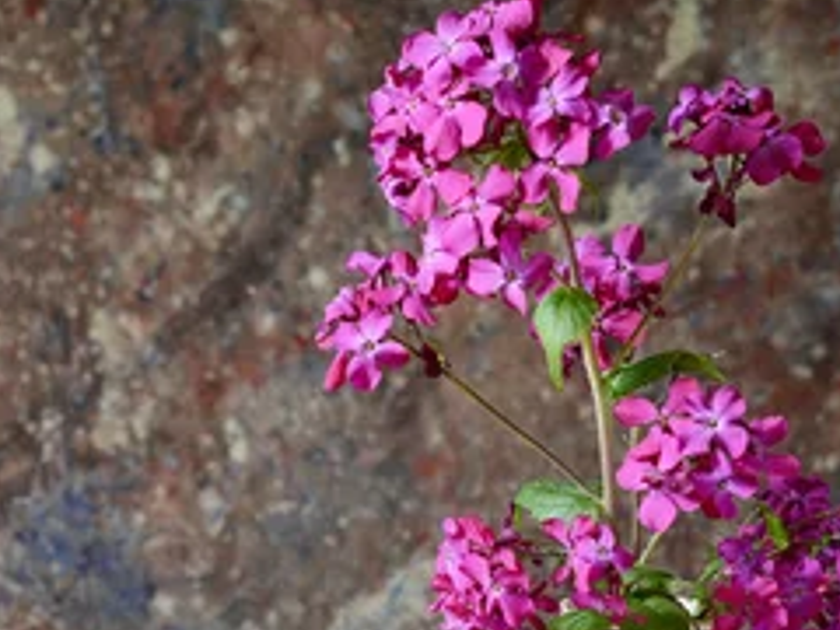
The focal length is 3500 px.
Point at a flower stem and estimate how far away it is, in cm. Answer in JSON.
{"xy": [589, 379], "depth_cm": 137.0}
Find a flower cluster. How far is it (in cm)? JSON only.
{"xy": [596, 320], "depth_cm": 135.3}
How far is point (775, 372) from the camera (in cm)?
158.1
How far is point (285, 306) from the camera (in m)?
1.573
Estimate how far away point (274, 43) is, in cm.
155.8
